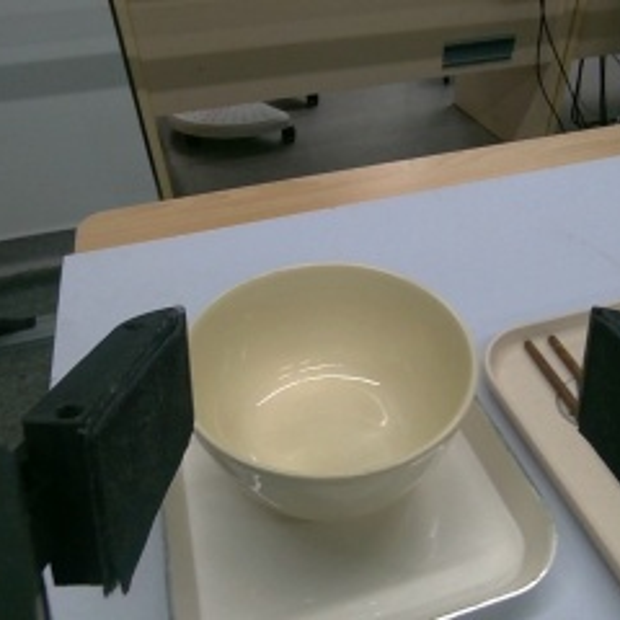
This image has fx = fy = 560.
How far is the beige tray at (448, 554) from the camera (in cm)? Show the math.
Real size: about 15.1 cm
Opposite edges: (169, 551), (537, 500)
Size in the image = sqrt((537 - 169)^2 + (551 - 500)^2) = 372 px
Depth = focal length * real size / size in the image = 560 * 15.1 / 372 = 22.7 cm
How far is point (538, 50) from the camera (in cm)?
153.0
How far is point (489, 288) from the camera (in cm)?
35.9
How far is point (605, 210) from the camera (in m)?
0.427
